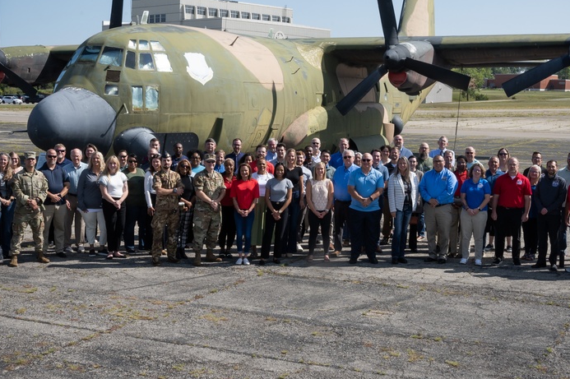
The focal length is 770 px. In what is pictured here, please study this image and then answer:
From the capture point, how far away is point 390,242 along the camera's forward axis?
13237mm

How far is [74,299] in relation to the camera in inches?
363

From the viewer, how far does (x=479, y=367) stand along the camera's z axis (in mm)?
7186

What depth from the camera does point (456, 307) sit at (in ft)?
30.1

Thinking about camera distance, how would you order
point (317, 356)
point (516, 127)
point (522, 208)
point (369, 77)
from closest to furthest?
point (317, 356) < point (522, 208) < point (369, 77) < point (516, 127)

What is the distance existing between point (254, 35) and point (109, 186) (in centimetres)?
963

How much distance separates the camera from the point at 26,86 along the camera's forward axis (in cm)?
2234

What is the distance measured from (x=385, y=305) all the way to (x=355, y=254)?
2.44 m

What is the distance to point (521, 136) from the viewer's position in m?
43.3

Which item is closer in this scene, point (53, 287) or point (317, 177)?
point (53, 287)

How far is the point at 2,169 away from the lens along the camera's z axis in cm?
1101

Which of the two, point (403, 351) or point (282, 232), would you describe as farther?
point (282, 232)

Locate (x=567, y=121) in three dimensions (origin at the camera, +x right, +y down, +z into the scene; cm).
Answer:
(2246, -542, 6076)

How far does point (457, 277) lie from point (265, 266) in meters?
2.76

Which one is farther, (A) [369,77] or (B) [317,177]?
(A) [369,77]

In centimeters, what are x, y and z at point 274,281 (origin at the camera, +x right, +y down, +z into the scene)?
(-14, 124, 1039)

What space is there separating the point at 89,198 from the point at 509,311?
6230 mm

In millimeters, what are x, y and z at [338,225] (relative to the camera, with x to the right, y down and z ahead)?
(848, 573, 12193)

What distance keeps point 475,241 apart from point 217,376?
5.93 m

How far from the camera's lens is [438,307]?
9.17 metres

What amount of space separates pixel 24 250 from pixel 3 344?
4795 millimetres

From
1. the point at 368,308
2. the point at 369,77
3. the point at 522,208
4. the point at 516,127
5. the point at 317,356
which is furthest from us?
the point at 516,127

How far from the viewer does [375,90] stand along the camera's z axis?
72.8ft
